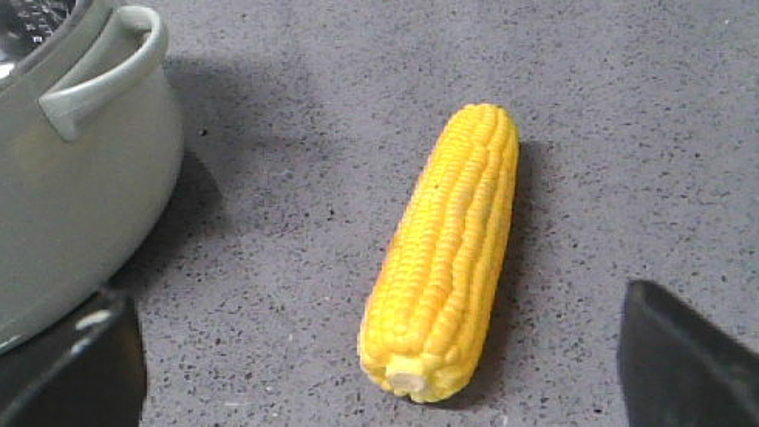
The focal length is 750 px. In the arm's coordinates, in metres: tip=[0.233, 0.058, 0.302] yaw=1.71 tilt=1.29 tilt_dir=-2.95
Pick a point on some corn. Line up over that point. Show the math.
Corn: at (447, 243)
Spot straight below the gripper: below the image
Gap right in the image: about 0.005 m
Gap up in the image: about 0.145 m
Image right, in the arm's axes = (cos(yaw), sin(yaw)) = (cos(1.71), sin(1.71)) = (-0.139, 0.990)
Image up, in the arm's axes = (-sin(yaw), cos(yaw)) = (-0.990, -0.139)
Move = gap right * image right + gap up * image up = 0.005 * (-0.139, 0.990) + 0.145 * (-0.990, -0.139) = (-0.144, -0.015) m
New position = tip + move = (0.233, 0.058) + (-0.144, -0.015) = (0.089, 0.043) m
Length of the move = sqrt((-0.144)^2 + (-0.015)^2) = 0.145 m
Lined up before moving (within 0.02 m)? 0.145 >= 0.02, so no
